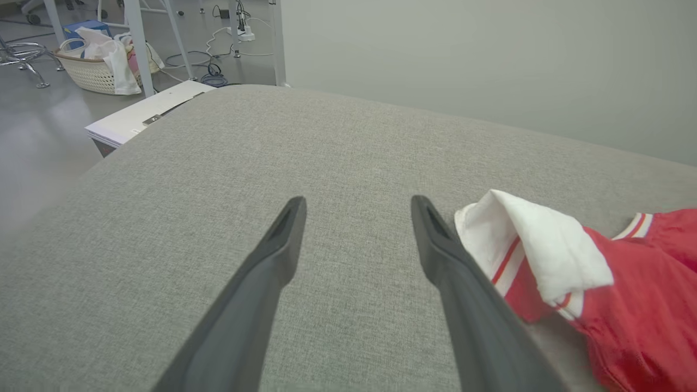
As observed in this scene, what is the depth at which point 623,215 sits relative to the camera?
25.9cm

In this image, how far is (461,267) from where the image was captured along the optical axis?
7.2 cm

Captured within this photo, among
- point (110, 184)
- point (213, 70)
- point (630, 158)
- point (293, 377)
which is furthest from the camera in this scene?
point (213, 70)

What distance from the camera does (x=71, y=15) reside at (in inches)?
69.12

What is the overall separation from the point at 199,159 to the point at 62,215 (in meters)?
0.124

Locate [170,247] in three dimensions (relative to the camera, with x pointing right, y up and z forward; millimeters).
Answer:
(-138, -47, 205)

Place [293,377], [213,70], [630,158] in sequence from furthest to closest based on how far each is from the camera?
[213,70]
[630,158]
[293,377]

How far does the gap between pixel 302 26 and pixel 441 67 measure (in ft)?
1.060

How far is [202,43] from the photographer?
62.68 inches

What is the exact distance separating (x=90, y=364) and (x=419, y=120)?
39.7 centimetres

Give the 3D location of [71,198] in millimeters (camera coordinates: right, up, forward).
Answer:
(-263, -11, 242)

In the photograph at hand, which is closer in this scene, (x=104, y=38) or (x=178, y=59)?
(x=104, y=38)

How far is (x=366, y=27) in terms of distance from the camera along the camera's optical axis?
559 millimetres

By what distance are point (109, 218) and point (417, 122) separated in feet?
1.172

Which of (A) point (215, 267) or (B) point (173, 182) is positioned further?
(B) point (173, 182)

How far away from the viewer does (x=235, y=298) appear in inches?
2.56

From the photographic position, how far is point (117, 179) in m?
0.260

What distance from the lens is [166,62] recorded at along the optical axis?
4.311 feet

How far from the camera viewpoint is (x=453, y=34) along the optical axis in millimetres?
525

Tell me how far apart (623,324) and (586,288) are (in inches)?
1.03

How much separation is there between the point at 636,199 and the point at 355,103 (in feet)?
1.199

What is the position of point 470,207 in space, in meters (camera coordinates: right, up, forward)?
(0.112, -0.018, 0.241)

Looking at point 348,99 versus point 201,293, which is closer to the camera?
point 201,293
